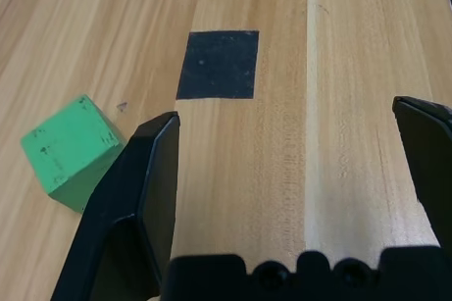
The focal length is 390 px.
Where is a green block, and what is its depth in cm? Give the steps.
Location: (74, 148)
Edges: (41, 183), (113, 126)
Size in the image = √((113 − 41)² + (183 − 126)²) = 92 px
Physical size ≈ 4.4 cm
Distance from the camera = focal length × physical size ÷ size in the image = 390 × 4.4 ÷ 92 = 18.7 cm
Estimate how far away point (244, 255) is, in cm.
19.6
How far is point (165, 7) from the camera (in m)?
0.30
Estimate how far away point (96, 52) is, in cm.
28.4
